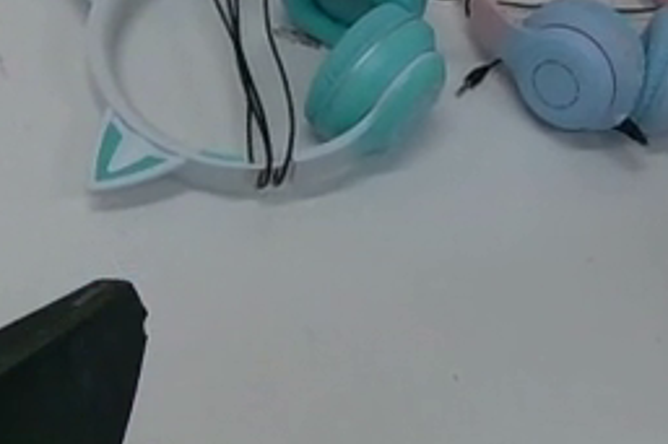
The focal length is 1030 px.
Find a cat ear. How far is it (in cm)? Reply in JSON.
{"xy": [128, 159], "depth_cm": 53.3}
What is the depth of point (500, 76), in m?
0.69
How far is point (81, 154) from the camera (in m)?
0.55
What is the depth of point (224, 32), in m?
0.62
